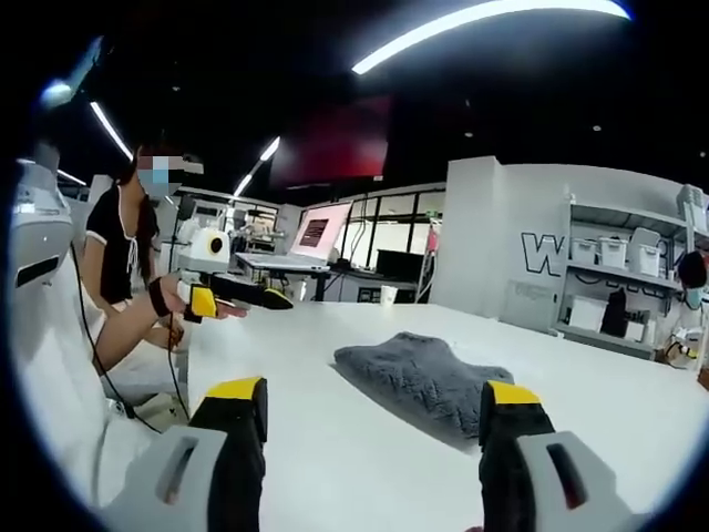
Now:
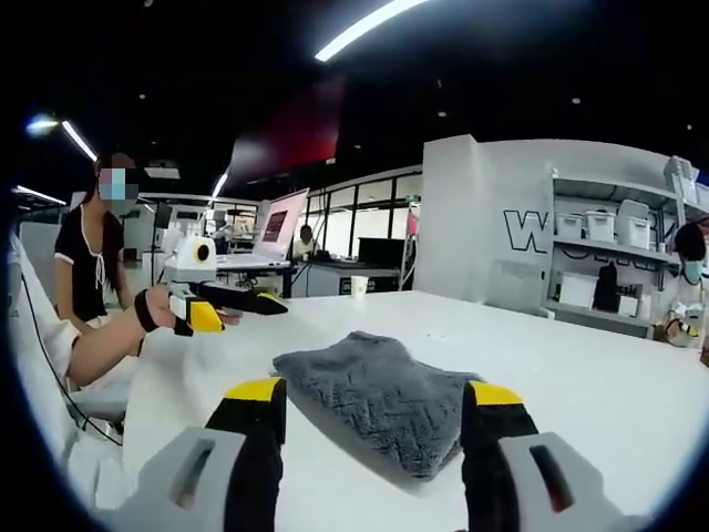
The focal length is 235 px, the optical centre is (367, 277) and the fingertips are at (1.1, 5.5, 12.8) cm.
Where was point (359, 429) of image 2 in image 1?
[427, 402]
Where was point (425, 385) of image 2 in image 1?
[470, 373]
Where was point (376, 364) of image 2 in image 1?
[428, 356]
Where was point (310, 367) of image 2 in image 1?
[372, 358]
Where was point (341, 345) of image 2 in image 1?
[391, 343]
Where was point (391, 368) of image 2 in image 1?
[442, 360]
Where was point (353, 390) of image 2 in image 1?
[420, 373]
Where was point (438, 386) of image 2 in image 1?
[477, 375]
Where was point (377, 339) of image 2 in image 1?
[423, 339]
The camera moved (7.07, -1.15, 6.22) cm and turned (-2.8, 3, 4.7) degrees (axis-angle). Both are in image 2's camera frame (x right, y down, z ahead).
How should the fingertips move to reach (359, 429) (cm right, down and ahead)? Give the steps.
Same point in image 1: (427, 402)
Lens distortion: too large to triangulate
Depth by eye ≈ 17.7 cm
Right of the camera ≈ -0.7 cm
Down from the camera ≈ 13.5 cm
Offset = (right, down, depth) − fingertips = (-0.7, 13.5, 17.7) − (1.1, 5.5, 12.8) = (-1.8, 8.0, 4.9) cm
Between the fingers? no
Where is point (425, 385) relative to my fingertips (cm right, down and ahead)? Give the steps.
Same point in image 1: (470, 373)
Lens distortion: too large to triangulate
Depth by eye ≈ 23.0 cm
Right of the camera ≈ 6.3 cm
Down from the camera ≈ 11.7 cm
Offset = (right, down, depth) − fingertips = (6.3, 11.7, 23.0) − (1.1, 5.5, 12.8) = (5.2, 6.2, 10.2) cm
Between the fingers? no
